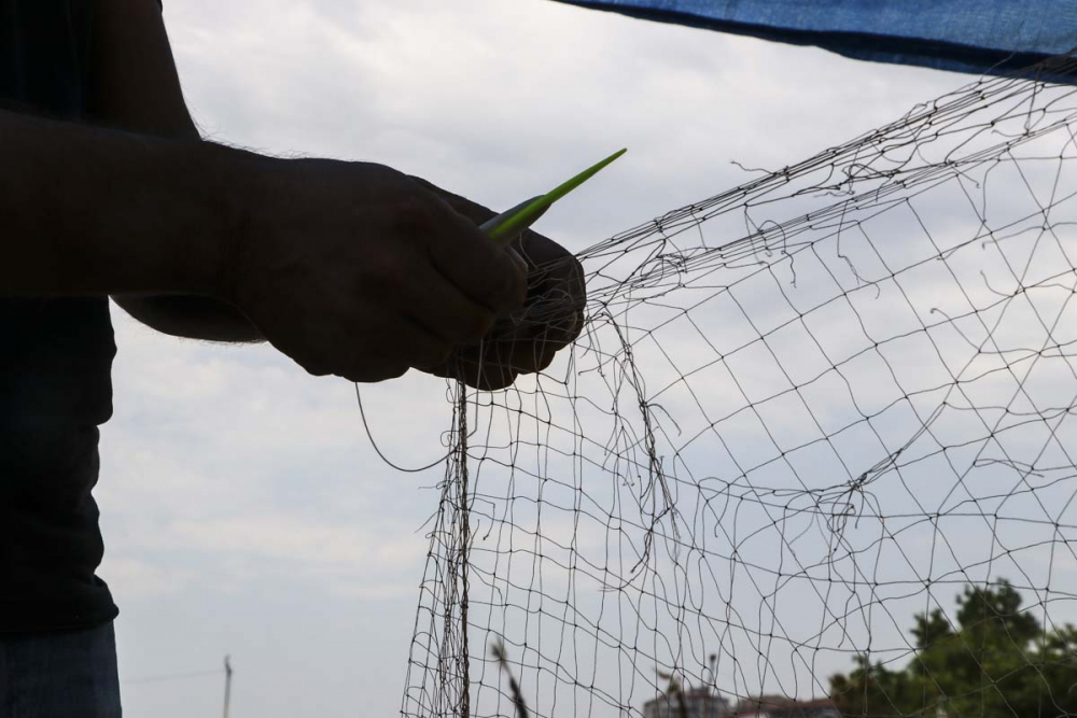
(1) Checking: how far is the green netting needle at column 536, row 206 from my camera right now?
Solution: In this image, the depth of the green netting needle at column 536, row 206 is roughly 67.9 cm.
